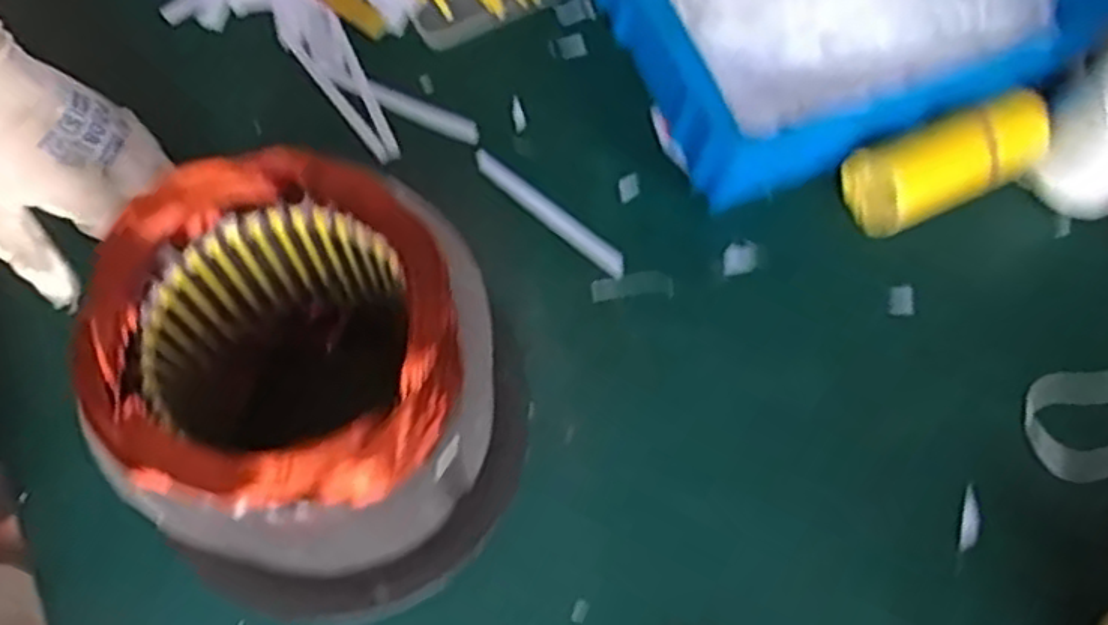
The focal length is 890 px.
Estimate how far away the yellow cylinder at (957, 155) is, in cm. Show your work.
Opposite edges: (843, 202), (1050, 121)
Real span ~ 13.3 cm
Span in the image = sqrt((1050 - 843)**2 + (202 - 121)**2) = 222 px
Distance = focal length * real span / span in the image = 890 * 13.3 / 222 = 53.3 cm
